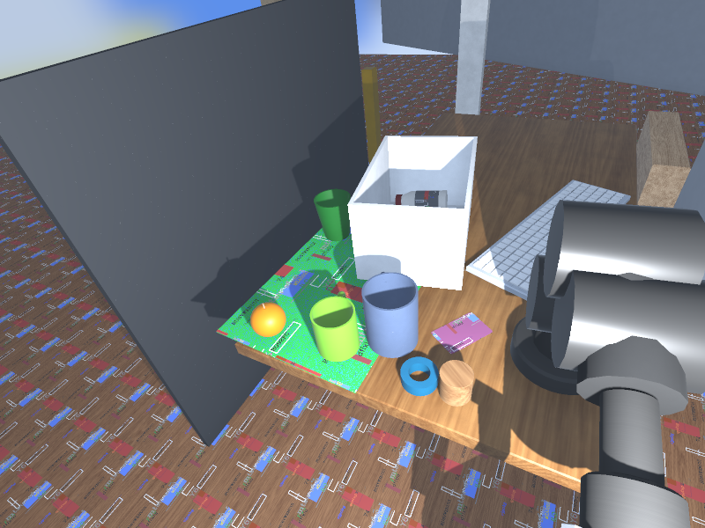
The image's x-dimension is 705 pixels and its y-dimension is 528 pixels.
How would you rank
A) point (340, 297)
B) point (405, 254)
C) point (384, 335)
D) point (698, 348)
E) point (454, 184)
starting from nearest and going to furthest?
point (698, 348) < point (384, 335) < point (340, 297) < point (405, 254) < point (454, 184)

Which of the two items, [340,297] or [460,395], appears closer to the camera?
[460,395]

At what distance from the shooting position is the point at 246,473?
45.15 inches

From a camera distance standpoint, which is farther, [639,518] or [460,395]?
[460,395]

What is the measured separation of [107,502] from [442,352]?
1.095m

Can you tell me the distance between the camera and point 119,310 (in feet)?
2.801

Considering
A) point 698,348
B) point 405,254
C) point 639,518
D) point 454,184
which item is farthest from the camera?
point 454,184

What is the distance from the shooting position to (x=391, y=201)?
3.293 ft

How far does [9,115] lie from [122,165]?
0.191 metres

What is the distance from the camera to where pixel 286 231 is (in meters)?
1.331

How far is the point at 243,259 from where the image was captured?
3.842 ft

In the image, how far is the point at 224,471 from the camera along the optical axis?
115.9 centimetres

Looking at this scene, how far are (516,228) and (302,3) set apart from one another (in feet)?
2.902

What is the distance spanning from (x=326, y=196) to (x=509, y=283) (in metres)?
0.426

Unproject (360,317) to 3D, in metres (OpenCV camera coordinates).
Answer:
(0.015, 0.095, 0.714)

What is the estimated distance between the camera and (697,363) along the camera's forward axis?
324 mm

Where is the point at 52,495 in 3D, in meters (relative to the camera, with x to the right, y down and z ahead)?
(-0.863, 0.666, 1.157)

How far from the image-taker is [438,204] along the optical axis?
0.869 metres

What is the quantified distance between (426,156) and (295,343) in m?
0.511

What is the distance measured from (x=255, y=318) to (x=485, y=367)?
0.374 meters

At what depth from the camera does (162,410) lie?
1.338m

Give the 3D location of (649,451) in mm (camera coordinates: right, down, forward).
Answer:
(222, 141, 301)

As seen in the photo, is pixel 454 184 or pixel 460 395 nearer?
pixel 460 395
